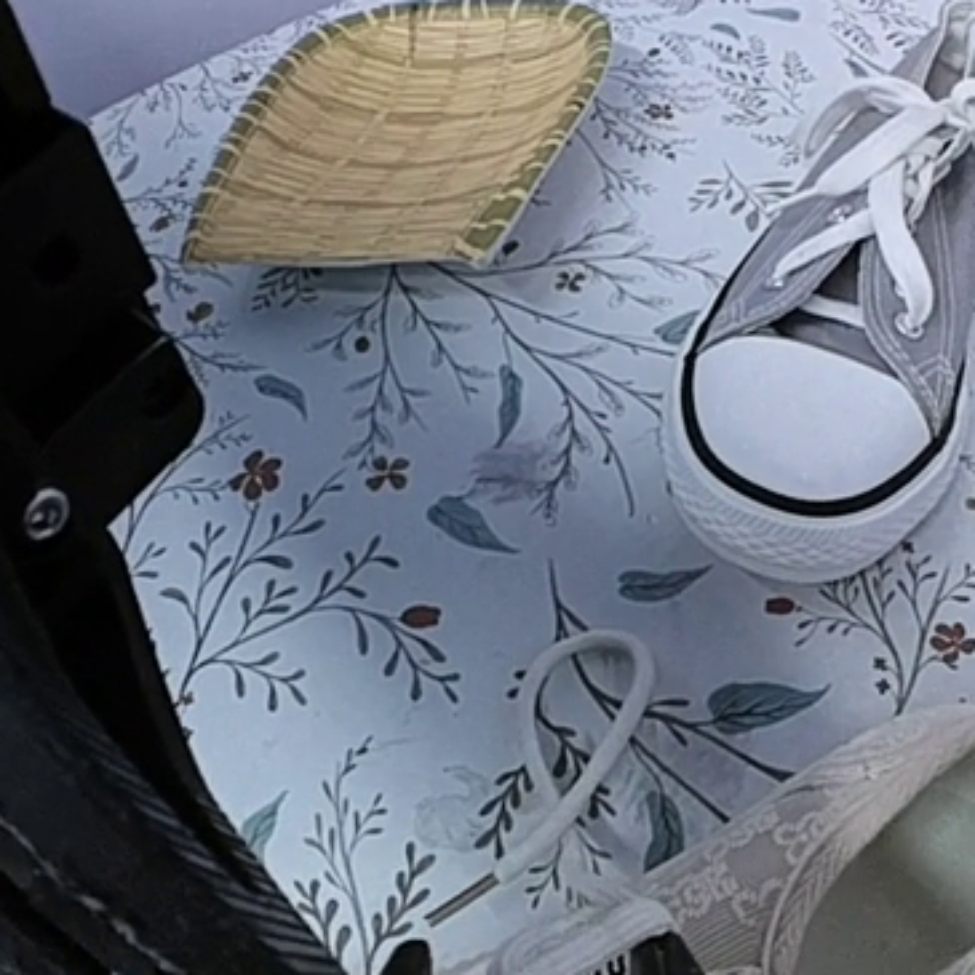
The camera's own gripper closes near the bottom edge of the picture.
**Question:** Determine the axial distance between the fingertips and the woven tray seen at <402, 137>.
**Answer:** approx. 36.8 cm

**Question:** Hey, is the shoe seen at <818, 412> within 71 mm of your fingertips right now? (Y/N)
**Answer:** N

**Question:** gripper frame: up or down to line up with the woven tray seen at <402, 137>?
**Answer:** up

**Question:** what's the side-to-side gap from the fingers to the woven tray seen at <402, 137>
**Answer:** left: 5.8 cm

